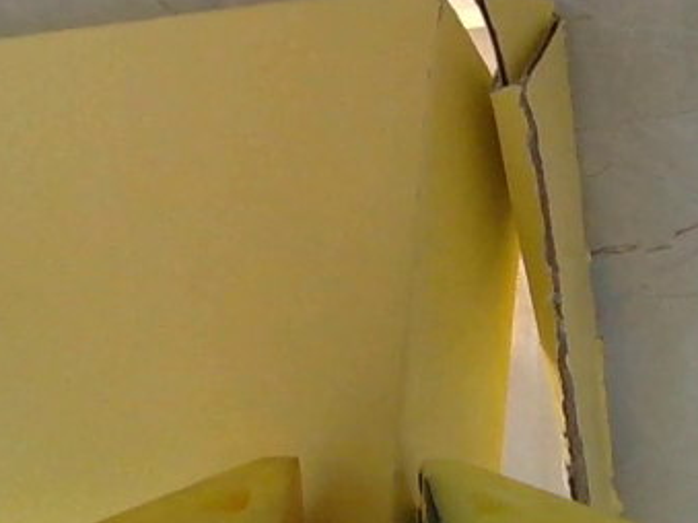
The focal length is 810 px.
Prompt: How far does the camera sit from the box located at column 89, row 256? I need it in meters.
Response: I'd say 0.126 meters.

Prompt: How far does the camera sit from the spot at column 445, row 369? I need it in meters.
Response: I'd say 0.106 meters.

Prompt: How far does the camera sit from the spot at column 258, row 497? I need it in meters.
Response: I'd say 0.082 meters.

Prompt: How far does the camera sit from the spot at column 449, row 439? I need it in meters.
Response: I'd say 0.109 meters.

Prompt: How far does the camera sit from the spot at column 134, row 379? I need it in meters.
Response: I'd say 0.119 meters.

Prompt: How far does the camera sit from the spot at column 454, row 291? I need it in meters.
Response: I'd say 0.106 meters.

